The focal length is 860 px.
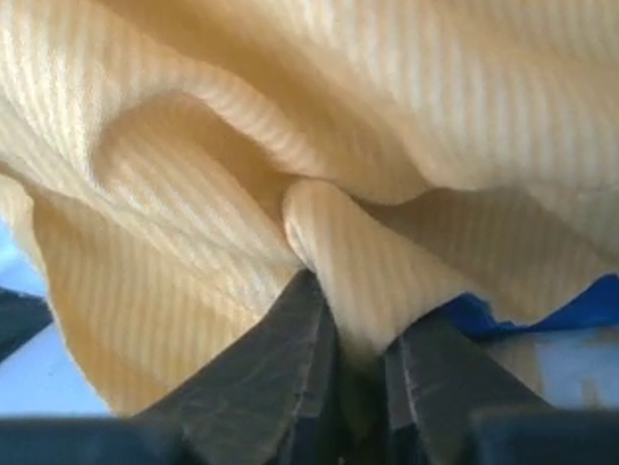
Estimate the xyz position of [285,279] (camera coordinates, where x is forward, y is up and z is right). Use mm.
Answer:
(128, -7, -3)

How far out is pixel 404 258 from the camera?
0.114 metres

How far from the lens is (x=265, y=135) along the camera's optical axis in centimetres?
12.6

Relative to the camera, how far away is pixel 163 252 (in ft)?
0.459

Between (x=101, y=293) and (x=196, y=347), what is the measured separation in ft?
0.062

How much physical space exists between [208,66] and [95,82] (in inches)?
0.62

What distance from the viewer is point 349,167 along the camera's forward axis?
0.411 ft

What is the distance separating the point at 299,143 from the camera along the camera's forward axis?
0.125 metres

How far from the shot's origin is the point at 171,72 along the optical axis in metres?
0.122

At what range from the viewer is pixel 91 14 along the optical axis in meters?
0.123

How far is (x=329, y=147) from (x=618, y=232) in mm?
43

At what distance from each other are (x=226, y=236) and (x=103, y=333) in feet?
0.114

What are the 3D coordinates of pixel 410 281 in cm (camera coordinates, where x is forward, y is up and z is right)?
(11.2, -0.6, 1.3)

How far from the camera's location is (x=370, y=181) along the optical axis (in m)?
0.126

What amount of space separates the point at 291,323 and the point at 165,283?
0.041 metres

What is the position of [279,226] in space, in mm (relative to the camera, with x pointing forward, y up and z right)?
(126, 1, -4)

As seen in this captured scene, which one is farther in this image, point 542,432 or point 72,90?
point 72,90

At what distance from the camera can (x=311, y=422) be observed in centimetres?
8.1

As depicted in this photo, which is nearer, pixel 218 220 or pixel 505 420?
pixel 505 420

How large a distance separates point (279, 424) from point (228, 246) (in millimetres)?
52
